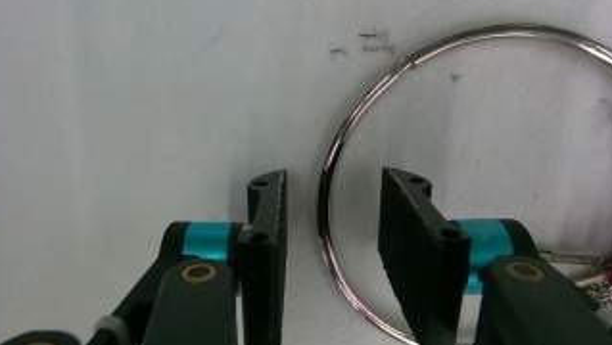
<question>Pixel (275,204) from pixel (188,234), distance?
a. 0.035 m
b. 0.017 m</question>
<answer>b.</answer>
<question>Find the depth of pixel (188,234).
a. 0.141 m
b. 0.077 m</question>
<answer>b.</answer>
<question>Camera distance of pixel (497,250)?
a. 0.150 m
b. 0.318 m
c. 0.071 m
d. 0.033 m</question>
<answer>c.</answer>
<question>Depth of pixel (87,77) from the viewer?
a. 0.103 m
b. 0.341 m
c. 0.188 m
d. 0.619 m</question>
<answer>a.</answer>
